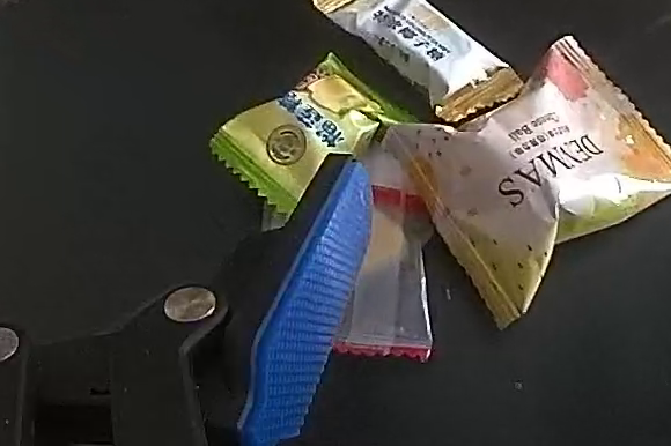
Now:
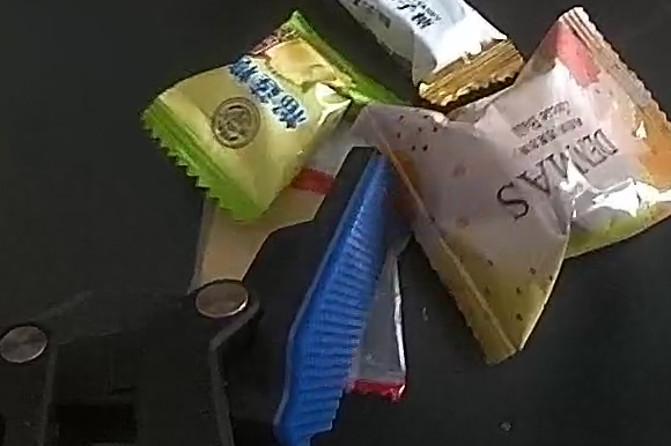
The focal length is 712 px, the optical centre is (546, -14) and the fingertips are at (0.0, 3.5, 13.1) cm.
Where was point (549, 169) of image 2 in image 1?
[539, 165]
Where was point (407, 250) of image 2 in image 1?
[431, 239]
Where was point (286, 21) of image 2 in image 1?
[323, 61]
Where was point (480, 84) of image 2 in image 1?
[486, 104]
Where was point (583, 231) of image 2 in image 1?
[570, 215]
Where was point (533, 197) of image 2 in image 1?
[527, 188]
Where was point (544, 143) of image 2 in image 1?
[534, 145]
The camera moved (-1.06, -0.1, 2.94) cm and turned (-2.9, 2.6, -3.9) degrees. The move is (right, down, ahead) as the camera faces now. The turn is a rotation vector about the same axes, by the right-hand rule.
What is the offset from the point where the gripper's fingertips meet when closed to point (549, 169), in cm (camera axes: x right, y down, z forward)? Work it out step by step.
Match in image 1: (539, 165)
Lens distortion: small
Without the rotation = (539, 165) rotated by (2.9, -2.6, 3.9) degrees = (496, 125)
Disparity in x = 496 - 549 = -53 px
Pixels from centre = 496 - 546 = -50 px
Depth = (focal length × move right - pixels from centre × move ahead) / disparity = (712 × (-1.06) - (-50) × 2.94) / (-53) = (-754.72 - (-147)) / (-53) = -607.72 / (-53) = 11.5 cm
Right of the camera = (x - centre x) × depth / focal length = (549 - 546) × 11.5 / 712 = 0.0 cm
Down from the camera = (y - centre y) × depth / focal length = (169 - (-14)) × 11.5 / 712 = 3.0 cm
From the fingertips = (right, down, depth) - fingertips = (0.0, 3.0, 11.5) - (0.0, 3.5, 13.1) = (0.0, -0.5, -1.6) cm
Between the fingers? yes
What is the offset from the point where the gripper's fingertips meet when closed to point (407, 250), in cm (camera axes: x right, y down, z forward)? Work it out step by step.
Match in image 1: (431, 239)
Lens distortion: noticeable, but triangulation still works here
Without the rotation = (431, 239) rotated by (2.9, -2.6, 3.9) degrees = (384, 192)
Disparity in y = 192 - 250 = -58 px
Pixels from centre = 192 - (-14) = 206 px
Depth = (focal length × move down - pixels from centre × move ahead) / disparity = (712 × (-0.1) - 206 × 2.94) / (-58) = (-71.2 - 605.64) / (-58) = -676.84 / (-58) = 11.7 cm
Right of the camera ≈ -2.4 cm
Down from the camera ≈ 4.6 cm
From the fingertips = (right, down, depth) - fingertips = (-2.4, 4.6, 11.7) - (0.0, 3.5, 13.1) = (-2.4, 1.1, -1.4) cm
Between the fingers? maybe
